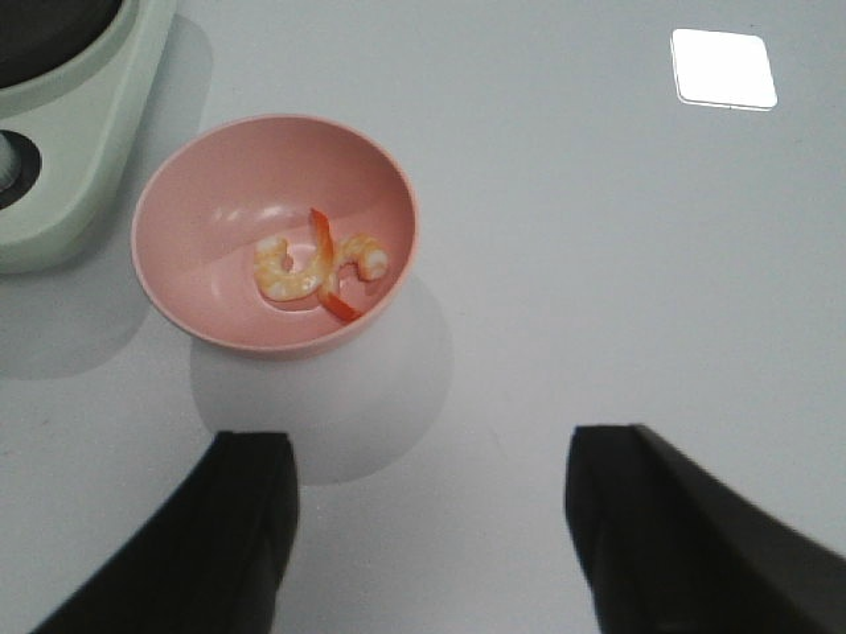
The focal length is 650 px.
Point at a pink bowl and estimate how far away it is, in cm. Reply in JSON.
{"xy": [247, 181], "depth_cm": 35.0}
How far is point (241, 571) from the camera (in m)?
0.08
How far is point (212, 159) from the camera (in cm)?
33.5
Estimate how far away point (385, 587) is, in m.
0.30
